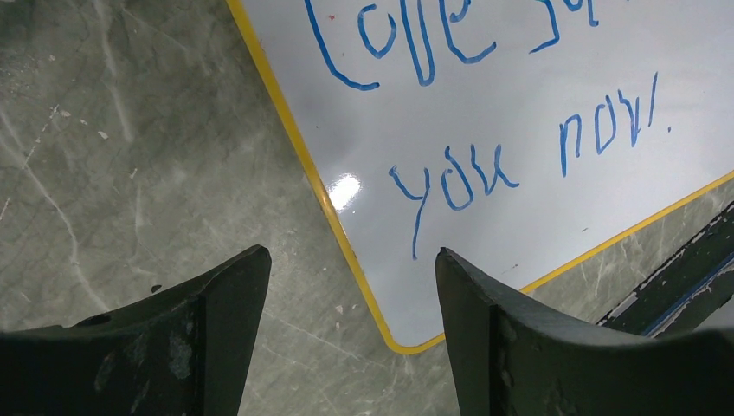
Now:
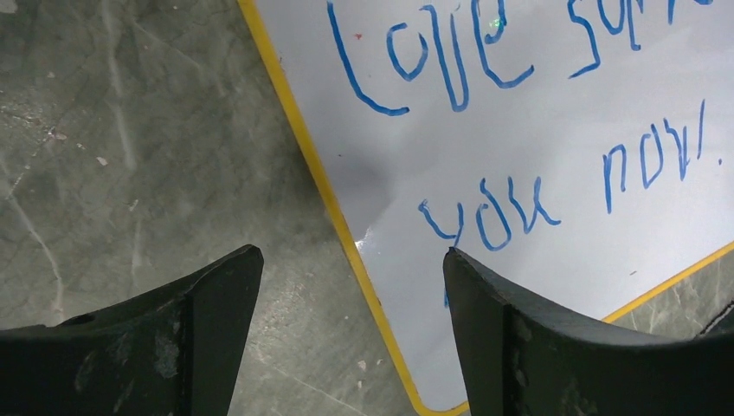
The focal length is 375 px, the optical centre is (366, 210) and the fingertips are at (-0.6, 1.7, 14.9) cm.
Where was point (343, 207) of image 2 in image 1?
[321, 174]
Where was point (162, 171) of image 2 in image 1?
[156, 143]
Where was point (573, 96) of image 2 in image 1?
[533, 70]
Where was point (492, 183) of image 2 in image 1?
[455, 150]
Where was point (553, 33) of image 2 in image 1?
[515, 11]
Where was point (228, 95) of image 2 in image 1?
[213, 74]
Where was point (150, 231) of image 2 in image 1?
[149, 196]
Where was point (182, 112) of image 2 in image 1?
[171, 90]
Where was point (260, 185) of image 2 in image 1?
[245, 154]
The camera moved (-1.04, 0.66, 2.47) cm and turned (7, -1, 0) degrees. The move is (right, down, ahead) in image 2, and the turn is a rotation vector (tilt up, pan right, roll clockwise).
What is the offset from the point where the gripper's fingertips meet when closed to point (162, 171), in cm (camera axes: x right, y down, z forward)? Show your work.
Same point in image 1: (156, 143)
Lens distortion: small
Without the rotation = (156, 143) rotated by (-7, 1, 0) degrees = (167, 190)
Parallax in y = 190 - 171 = 19 px
Pixels from centre = 190 - 210 = -20 px
Depth = (focal length * move down - pixels from centre * move ahead) / parallax = (375 * 0.66 - (-20) * 2.47) / 19 = (247.5 - (-49.4)) / 19 = 296.9 / 19 = 15.6 cm
Right of the camera = (x - centre x) * depth / focal length = (162 - 366) * 15.6 / 375 = -8.5 cm
Down from the camera = (y - centre y) * depth / focal length = (171 - 210) * 15.6 / 375 = -1.6 cm
Offset = (right, down, depth) - fingertips = (-8.5, -1.6, 15.6) - (-0.6, 1.7, 14.9) = (-7.9, -3.3, 0.7) cm
Would the fingertips close on that exact spot? no
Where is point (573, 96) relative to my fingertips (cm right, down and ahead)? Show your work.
Same point in image 1: (533, 70)
Lens distortion: small
Without the rotation = (533, 70) rotated by (-7, 1, 0) degrees = (535, 119)
Parallax in x = 535 - 573 = -38 px
Pixels from centre = 535 - 366 = 169 px
Depth = (focal length * move right - pixels from centre * move ahead) / parallax = (375 * (-1.04) - 169 * 2.47) / (-38) = (-390 - 417.43) / (-38) = -807.43 / (-38) = 21.2 cm
Right of the camera ~ 11.9 cm
Down from the camera ~ -6.5 cm
Offset = (right, down, depth) - fingertips = (11.9, -6.5, 21.2) - (-0.6, 1.7, 14.9) = (12.5, -8.2, 6.3) cm
Would the fingertips close on that exact spot? no
